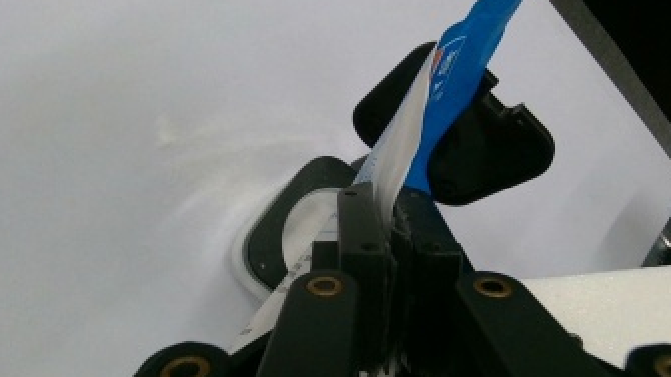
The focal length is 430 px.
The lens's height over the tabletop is 28.0 centimetres.
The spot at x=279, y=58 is 0.0 centimetres above the tabletop.
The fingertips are 17.9 centimetres off the tabletop.
